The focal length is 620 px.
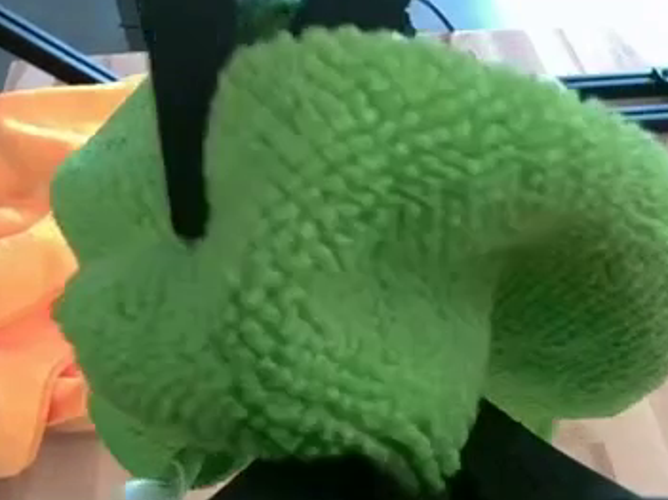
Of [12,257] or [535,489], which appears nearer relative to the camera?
[535,489]

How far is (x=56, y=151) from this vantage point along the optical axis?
412mm

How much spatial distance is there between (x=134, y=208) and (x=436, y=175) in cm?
4.0

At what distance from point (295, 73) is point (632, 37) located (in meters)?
0.778

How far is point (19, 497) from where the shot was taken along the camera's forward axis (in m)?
0.409

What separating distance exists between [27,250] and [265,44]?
0.329 metres

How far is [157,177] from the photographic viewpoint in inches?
3.01

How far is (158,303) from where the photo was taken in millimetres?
72

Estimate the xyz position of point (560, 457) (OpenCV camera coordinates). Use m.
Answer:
(0.025, 0.023, 0.067)

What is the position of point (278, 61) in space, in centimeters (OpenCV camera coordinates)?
(-0.6, -1.9, 6.4)

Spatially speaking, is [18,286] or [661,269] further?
[18,286]

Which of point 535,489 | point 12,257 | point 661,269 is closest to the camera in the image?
point 535,489

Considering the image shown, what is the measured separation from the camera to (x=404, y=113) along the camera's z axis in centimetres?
6.4

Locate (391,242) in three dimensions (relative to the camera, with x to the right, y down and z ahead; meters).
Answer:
(0.006, -0.001, 0.068)

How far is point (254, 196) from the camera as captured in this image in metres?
0.065

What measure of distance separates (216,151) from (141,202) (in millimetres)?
18

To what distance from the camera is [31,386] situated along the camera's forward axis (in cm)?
34.3

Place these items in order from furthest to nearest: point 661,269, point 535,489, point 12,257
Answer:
point 12,257 → point 661,269 → point 535,489

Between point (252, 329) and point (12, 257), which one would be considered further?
point (12, 257)

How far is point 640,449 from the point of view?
431mm

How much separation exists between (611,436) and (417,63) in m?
0.446

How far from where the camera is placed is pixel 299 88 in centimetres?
6.3
